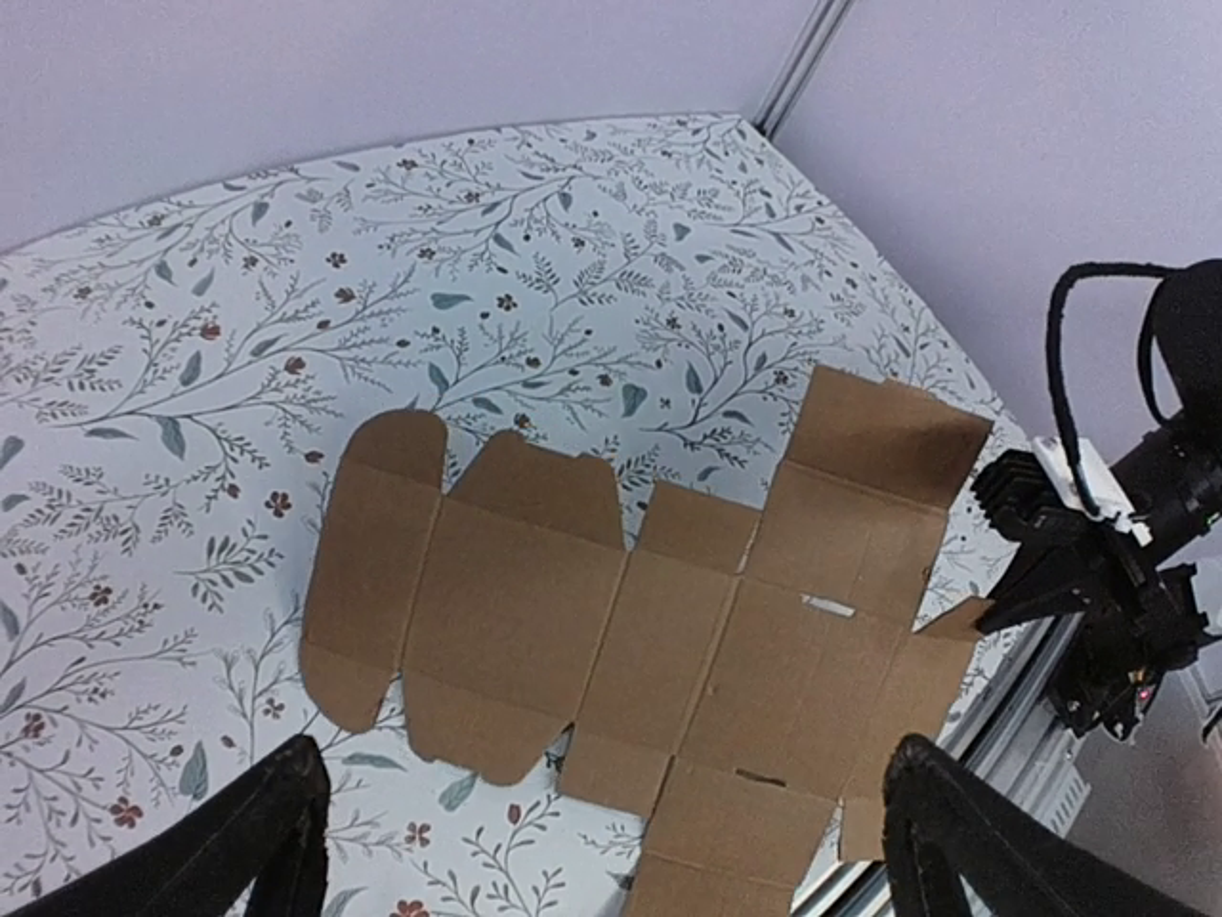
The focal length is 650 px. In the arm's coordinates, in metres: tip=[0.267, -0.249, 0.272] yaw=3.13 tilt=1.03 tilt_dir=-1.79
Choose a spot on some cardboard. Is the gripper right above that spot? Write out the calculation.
Cardboard: pixel (732, 707)
Going straight down, the gripper lands at: (444, 799)
Offset right in the picture ~ 0.139 m
Offset up in the picture ~ 0.052 m
Picture right, in the arm's axes = (cos(yaw), sin(yaw)) = (cos(3.13), sin(3.13)) = (-1.000, 0.012)
Picture up, in the arm's axes = (-sin(yaw), cos(yaw)) = (-0.012, -1.000)
Move = offset right * picture right + offset up * picture up = 0.139 * (-1.000, 0.012) + 0.052 * (-0.012, -1.000) = (-0.140, -0.050) m
Target = tip + move = (0.267, -0.249) + (-0.140, -0.050) = (0.127, -0.299) m
Distance to move = sqrt((-0.140)**2 + (-0.050)**2) = 0.149 m
Lined up (within 0.02 m)? 0.149 >= 0.02, so no
